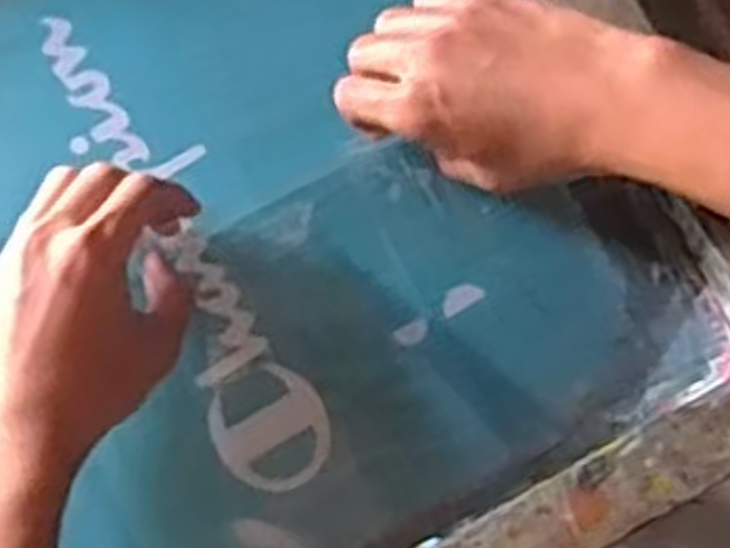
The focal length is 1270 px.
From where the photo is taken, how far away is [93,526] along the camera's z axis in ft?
1.884

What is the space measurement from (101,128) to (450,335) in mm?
197

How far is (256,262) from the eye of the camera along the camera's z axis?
60.7 cm

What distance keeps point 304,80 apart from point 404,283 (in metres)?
0.115

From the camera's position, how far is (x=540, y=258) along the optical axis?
0.596 m

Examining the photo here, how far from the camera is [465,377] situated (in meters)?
0.583

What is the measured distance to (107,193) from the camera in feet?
1.843

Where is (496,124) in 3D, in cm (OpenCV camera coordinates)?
(5.5, -6.1, 52.6)

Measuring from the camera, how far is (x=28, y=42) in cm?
65.0

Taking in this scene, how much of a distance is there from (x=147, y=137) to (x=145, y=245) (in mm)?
60

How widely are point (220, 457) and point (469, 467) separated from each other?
11.3 centimetres

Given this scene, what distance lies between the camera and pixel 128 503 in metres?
0.577

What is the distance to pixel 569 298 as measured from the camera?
1.926ft

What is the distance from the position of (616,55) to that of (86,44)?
27.3 cm

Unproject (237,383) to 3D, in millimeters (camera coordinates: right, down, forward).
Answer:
(-57, 51, 589)

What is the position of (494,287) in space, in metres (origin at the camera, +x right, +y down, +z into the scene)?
(0.061, 0.007, 0.594)

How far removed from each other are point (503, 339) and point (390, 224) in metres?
0.078

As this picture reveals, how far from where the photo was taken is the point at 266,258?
608mm
